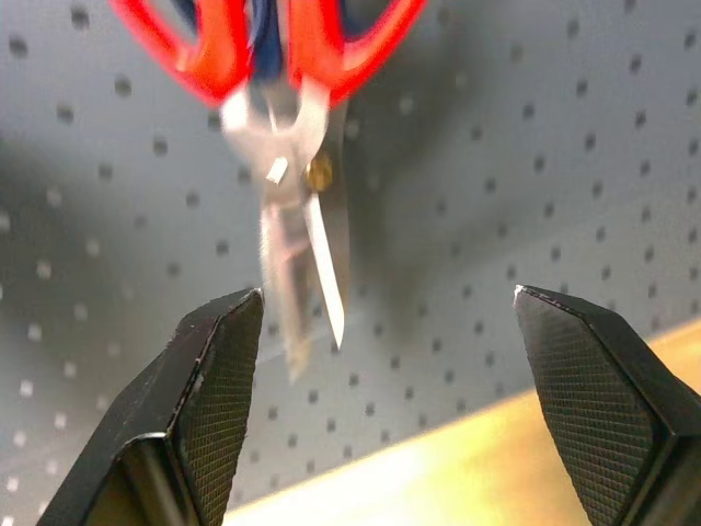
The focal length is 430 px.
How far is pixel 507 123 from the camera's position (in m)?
0.20

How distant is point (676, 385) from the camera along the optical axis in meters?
0.06

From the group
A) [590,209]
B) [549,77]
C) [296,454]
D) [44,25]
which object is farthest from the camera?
[296,454]

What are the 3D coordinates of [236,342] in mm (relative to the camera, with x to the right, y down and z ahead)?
(-21, 15, 82)

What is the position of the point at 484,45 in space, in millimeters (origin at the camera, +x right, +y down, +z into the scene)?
(60, -96, 186)

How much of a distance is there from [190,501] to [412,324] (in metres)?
0.20

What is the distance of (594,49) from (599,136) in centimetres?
4.1

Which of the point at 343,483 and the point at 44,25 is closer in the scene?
the point at 44,25

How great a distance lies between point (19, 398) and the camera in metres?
0.23

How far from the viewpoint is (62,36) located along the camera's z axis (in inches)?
6.61

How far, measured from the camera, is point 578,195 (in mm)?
226

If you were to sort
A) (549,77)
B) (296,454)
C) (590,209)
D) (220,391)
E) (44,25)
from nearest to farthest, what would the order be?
(220,391), (44,25), (549,77), (590,209), (296,454)

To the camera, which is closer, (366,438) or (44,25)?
(44,25)

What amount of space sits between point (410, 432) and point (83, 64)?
26.9cm

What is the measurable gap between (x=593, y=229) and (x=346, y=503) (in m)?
0.22

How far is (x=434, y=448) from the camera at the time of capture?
9.84 inches

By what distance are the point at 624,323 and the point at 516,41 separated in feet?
0.52

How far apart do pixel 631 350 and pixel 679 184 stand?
0.717 feet

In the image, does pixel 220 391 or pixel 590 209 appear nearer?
pixel 220 391

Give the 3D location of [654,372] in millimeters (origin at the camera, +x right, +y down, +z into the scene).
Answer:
(48, 17, 66)

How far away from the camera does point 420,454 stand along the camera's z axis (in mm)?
252

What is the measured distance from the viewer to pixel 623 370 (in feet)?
0.22

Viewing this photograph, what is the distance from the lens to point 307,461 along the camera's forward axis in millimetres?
284
